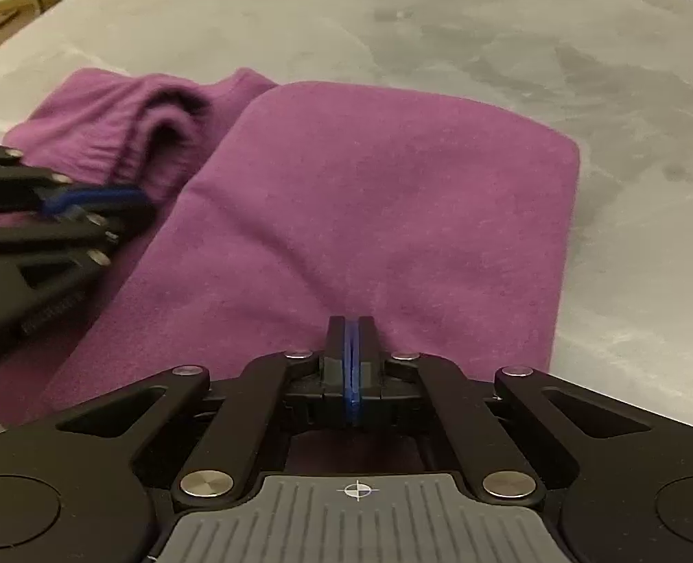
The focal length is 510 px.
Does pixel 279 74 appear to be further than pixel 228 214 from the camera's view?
Yes

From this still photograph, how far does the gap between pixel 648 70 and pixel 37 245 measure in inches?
16.15

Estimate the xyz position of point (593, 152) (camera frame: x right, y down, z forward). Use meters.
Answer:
(0.149, -0.075, 0.277)

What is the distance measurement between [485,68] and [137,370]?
312mm

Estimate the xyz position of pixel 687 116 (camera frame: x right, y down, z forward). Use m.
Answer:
(0.238, -0.110, 0.288)

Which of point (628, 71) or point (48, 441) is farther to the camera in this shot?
point (628, 71)

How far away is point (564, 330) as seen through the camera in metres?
0.212

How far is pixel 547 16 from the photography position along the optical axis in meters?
0.389

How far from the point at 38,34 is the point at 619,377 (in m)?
0.757

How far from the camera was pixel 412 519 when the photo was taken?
0.057 meters

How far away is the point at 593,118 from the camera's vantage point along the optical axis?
29.6cm

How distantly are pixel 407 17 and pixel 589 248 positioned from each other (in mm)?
284

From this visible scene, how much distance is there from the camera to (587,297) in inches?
8.67

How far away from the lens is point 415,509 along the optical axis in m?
0.058

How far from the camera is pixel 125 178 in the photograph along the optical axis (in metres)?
0.230

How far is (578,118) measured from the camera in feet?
0.974

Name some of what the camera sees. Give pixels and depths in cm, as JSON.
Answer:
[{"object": "grey bed", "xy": [662, 97], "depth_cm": 30.4}]

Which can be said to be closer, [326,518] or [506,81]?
[326,518]
